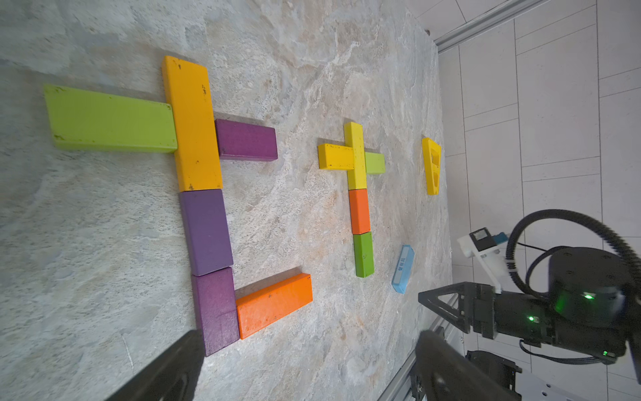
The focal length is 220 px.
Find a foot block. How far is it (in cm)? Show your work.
Location: (201, 204)
Edges: (200, 191), (213, 271)
Apparent size = √((213 - 200)² + (271 - 191)²) = 81 px
Actual size ≈ 5.8 cm
Distance from the camera = focal length × actual size / apparent size = 220 × 5.8 / 81 = 15.8 cm
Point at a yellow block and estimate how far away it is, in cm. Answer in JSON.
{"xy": [185, 77], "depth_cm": 16.4}
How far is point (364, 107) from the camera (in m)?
0.36
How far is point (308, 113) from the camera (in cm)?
27.2
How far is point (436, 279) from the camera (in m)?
0.58
